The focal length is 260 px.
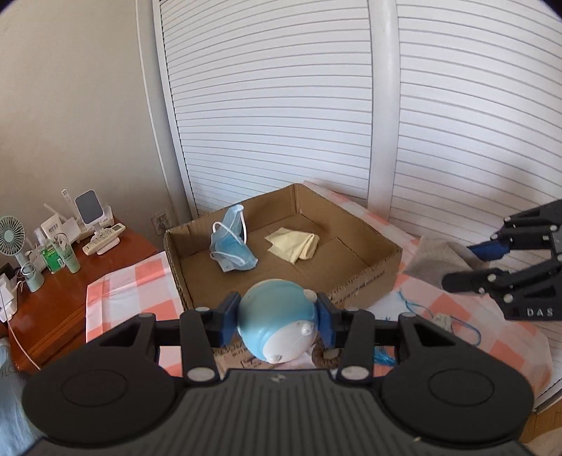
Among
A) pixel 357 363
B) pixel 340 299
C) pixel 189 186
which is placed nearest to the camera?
pixel 357 363

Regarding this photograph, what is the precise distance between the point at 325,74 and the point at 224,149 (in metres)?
0.382

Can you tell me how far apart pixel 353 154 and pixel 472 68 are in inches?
11.23

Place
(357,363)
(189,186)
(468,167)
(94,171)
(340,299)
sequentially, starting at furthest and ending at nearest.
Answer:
1. (189,186)
2. (94,171)
3. (468,167)
4. (340,299)
5. (357,363)

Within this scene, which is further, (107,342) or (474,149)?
(474,149)

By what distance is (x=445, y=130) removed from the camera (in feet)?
1.094

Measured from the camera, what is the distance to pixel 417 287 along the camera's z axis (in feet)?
1.039

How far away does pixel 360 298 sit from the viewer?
27.1 centimetres

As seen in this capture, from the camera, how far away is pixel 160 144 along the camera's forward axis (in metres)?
0.826

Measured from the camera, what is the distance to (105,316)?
12.45 inches

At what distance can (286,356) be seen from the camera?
4.67 inches

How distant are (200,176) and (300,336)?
2.736 ft

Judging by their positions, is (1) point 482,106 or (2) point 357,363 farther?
(1) point 482,106

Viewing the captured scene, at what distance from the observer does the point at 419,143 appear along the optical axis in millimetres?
375

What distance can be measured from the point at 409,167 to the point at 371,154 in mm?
78

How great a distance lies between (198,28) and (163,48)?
0.202 m

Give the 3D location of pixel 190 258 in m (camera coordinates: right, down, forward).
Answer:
(-0.139, 0.036, 0.399)

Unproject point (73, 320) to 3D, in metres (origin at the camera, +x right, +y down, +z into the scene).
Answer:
(-0.407, 0.169, 0.382)

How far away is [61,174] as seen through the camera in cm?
58.2

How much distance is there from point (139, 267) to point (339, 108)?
1.507 feet

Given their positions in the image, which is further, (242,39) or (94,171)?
(94,171)

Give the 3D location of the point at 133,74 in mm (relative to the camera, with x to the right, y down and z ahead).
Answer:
(-484, -537, 652)

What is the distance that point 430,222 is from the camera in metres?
0.433
